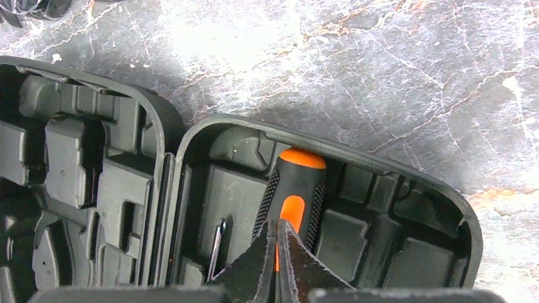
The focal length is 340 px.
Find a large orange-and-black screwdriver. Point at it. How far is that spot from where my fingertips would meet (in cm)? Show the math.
Where the fingertips would meet: pixel (278, 227), depth: about 14.9 cm
Large orange-and-black screwdriver: pixel (292, 199), depth: about 15.1 cm
Forward = object depth - fingertip depth = 15.1 - 14.9 = 0.2 cm
Right of the fingertips: about 0.7 cm
Down from the fingertips: about -1.2 cm
Total distance = sqrt(forward^2 + right^2 + down^2) = sqrt(0.2^2 + 0.7^2 + (-1.2)^2) = 1.4 cm
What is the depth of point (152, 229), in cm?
18.1
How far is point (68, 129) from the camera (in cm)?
20.0
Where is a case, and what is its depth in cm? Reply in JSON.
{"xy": [111, 187], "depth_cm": 19.4}
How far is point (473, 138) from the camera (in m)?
0.151
